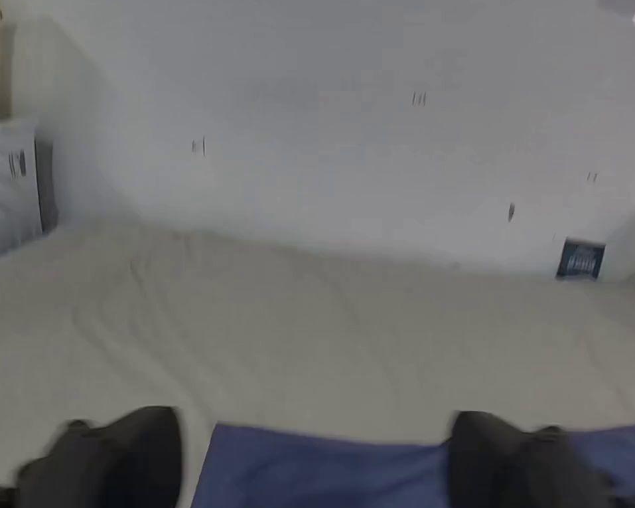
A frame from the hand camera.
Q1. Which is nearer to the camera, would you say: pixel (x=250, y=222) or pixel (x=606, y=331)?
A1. Pixel (x=606, y=331).

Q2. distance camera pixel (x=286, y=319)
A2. Approx. 70 cm.

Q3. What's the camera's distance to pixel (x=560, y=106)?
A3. Approx. 93 cm.

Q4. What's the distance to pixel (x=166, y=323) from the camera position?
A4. Approx. 64 cm.

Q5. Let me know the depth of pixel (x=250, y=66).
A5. Approx. 100 cm.

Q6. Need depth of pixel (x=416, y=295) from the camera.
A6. Approx. 85 cm.

